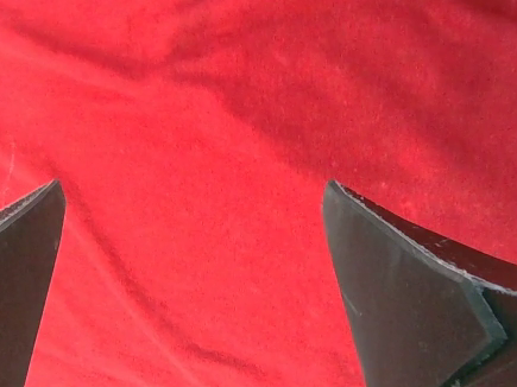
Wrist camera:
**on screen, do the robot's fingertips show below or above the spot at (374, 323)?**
Above

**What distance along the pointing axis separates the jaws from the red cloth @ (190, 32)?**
4.5 in

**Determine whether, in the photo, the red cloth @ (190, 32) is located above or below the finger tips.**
Above

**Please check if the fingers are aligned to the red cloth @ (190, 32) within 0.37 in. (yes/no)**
No

